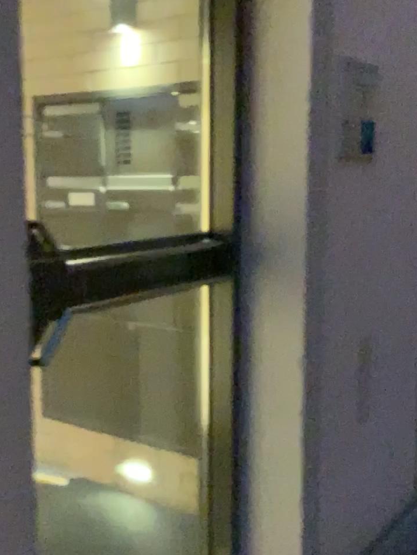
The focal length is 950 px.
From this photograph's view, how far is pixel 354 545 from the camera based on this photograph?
10.8 ft

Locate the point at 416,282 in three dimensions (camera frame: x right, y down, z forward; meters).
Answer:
(0.81, 0.02, 3.75)

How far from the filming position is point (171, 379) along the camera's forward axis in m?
2.98

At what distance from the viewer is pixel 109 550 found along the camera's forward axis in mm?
3309

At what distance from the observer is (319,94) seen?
109 inches

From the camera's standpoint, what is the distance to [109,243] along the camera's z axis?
2377 millimetres

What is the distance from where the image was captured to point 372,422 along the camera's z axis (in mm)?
3327

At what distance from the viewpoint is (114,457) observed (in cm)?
397

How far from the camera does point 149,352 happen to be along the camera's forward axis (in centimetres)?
302

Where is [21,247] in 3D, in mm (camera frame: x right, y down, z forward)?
(-325, -52, 1637)

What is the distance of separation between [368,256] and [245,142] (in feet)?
2.18

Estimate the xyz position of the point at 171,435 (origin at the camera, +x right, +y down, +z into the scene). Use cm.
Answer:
(-12, 51, 301)

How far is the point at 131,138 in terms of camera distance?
3.69 m
